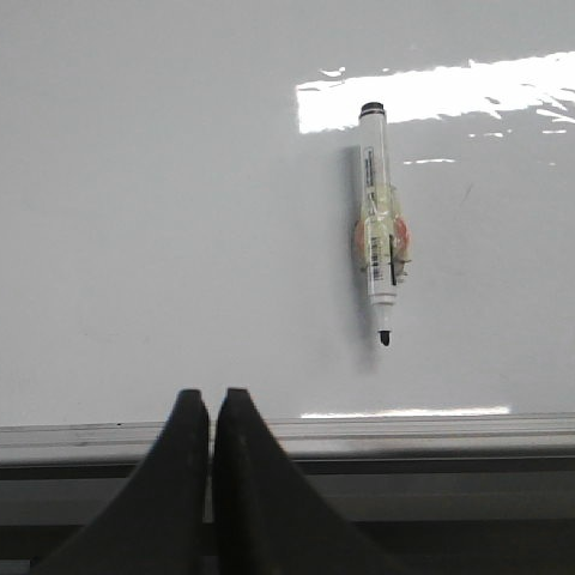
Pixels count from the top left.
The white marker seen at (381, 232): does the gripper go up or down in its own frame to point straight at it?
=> down
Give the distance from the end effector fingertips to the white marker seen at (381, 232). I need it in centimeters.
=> about 22.8 cm
